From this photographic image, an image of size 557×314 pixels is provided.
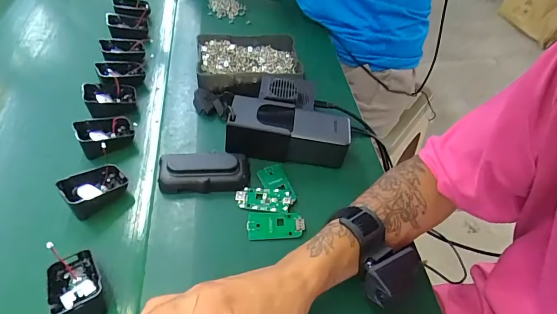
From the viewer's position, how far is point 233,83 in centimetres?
54.7

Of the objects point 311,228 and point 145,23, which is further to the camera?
point 145,23

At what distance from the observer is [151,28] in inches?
27.15

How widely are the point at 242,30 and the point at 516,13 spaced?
1993mm

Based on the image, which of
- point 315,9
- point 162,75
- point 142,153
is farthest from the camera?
point 315,9

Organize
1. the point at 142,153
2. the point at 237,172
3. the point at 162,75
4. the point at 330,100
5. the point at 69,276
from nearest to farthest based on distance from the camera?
the point at 69,276 → the point at 237,172 → the point at 142,153 → the point at 330,100 → the point at 162,75

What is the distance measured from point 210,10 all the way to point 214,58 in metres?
0.222

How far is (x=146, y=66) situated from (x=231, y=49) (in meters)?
0.146

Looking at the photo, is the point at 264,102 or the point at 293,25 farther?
the point at 293,25

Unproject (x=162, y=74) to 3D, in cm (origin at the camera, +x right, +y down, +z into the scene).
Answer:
(-20.0, -14.1, 62.1)

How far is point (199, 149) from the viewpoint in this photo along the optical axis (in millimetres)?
483

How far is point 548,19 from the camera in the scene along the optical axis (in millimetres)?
2011

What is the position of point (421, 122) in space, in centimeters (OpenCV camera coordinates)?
(39.7, -9.5, 100.6)

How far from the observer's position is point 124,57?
0.593 metres

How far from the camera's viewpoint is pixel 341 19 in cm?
73.4

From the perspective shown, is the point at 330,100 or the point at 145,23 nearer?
the point at 330,100

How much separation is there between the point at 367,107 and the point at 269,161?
37.6 centimetres

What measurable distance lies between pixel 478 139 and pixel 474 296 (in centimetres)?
23.9

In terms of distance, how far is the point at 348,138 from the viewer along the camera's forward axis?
453mm

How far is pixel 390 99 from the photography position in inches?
31.07

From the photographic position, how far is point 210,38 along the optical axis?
1.989ft

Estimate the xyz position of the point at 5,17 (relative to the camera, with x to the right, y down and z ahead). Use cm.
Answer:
(-61.5, -31.3, 81.7)

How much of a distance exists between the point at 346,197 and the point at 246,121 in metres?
0.154
